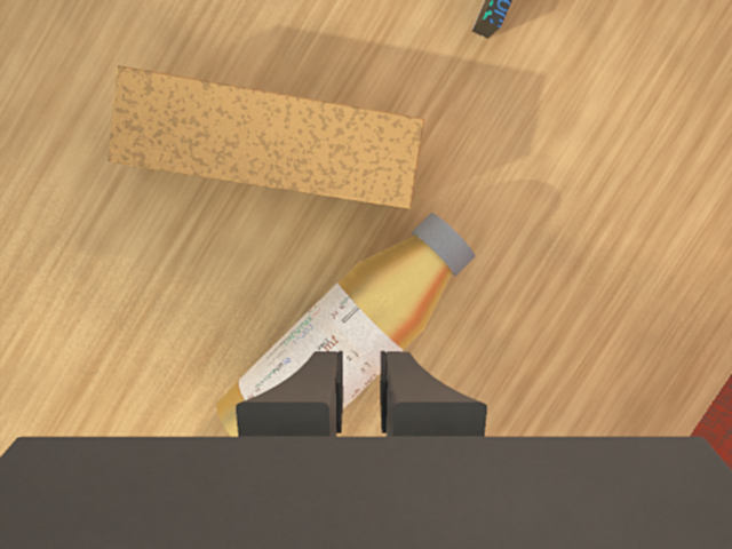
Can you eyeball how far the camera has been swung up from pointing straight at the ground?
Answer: 9°
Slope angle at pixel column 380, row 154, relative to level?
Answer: 0°
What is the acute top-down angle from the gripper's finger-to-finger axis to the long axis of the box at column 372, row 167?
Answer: 9°
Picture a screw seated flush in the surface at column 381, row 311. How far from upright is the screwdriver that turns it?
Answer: 7°
